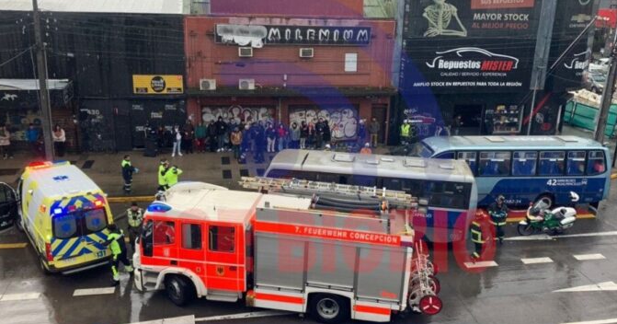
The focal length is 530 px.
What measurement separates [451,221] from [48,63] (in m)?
17.6

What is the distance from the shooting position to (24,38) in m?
21.8

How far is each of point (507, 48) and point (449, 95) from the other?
361cm

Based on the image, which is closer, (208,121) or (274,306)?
(274,306)

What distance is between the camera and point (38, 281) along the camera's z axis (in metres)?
13.6

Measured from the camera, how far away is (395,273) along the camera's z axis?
11315mm

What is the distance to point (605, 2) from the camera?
1353 inches

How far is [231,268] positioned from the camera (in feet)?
38.9

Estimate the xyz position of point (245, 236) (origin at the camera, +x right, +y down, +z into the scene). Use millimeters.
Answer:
(-1362, 1616, 11663)

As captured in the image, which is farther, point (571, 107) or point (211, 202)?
point (571, 107)

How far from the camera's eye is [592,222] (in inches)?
724

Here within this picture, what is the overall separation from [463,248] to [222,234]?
7.96 metres

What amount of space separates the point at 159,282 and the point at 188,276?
2.47 feet

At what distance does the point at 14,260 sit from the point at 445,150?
13.3m

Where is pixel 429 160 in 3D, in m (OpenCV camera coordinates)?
(3.72, -0.04, 16.14)

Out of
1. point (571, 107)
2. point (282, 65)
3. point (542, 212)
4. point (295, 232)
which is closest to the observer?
point (295, 232)

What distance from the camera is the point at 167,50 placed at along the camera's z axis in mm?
23085

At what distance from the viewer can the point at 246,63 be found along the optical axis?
2375 centimetres

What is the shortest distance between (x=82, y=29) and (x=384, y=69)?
1335cm

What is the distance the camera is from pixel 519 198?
18425mm

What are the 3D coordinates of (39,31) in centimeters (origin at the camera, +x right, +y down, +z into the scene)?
(-870, -421, 1735)

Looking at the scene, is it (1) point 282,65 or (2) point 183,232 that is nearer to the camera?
(2) point 183,232

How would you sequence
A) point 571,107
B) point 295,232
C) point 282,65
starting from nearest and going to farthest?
point 295,232
point 282,65
point 571,107
